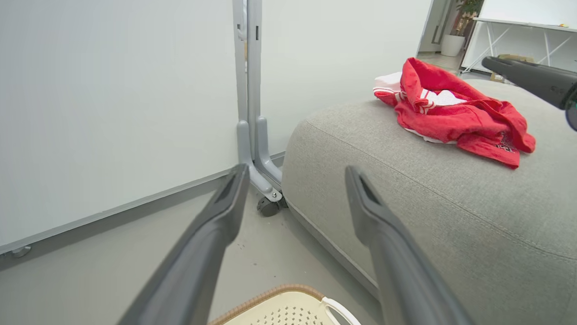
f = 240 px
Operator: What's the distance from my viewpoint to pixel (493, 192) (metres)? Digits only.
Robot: 0.335
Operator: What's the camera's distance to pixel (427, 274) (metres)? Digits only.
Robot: 0.066
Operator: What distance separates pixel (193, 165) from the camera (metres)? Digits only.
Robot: 0.747
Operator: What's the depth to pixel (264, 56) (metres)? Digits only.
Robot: 0.743
